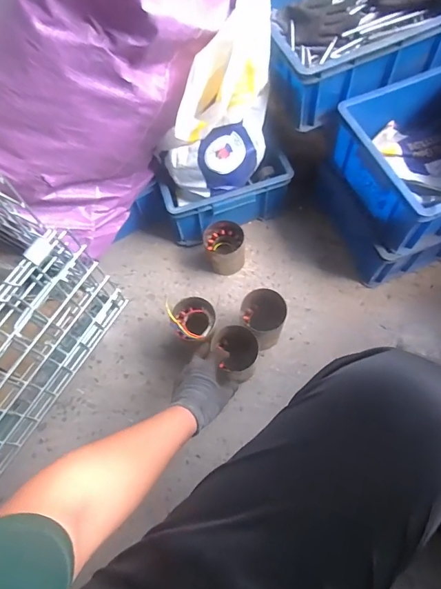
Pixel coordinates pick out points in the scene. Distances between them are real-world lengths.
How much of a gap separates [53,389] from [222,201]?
0.517 m

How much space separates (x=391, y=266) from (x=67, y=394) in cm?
75.2

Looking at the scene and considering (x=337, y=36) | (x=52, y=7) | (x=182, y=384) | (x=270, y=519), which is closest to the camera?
(x=270, y=519)

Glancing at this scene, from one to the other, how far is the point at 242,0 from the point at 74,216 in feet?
1.560

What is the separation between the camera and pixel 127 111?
2.087ft

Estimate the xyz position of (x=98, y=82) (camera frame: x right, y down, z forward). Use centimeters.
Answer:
(-18.0, -31.2, 58.4)

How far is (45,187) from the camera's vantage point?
683 millimetres

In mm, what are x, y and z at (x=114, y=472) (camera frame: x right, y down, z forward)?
(-109, 183, 408)

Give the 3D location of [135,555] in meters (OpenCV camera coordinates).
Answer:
(-0.087, 0.267, 0.406)

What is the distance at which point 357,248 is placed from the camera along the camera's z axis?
88.7cm

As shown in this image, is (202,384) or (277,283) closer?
(202,384)

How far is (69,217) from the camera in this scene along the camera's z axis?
2.548 ft

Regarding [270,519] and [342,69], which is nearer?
[270,519]

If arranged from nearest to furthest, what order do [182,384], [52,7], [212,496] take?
1. [212,496]
2. [52,7]
3. [182,384]

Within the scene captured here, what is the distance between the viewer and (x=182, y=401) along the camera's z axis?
62.4 cm

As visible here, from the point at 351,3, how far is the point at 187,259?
0.635m

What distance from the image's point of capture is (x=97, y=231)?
0.790 meters

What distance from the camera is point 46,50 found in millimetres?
549

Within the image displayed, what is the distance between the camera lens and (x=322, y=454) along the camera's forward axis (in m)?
0.363

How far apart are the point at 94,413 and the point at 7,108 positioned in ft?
1.928

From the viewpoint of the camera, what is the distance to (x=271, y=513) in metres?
0.360

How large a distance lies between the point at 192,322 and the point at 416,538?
1.905ft

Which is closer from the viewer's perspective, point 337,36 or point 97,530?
point 97,530
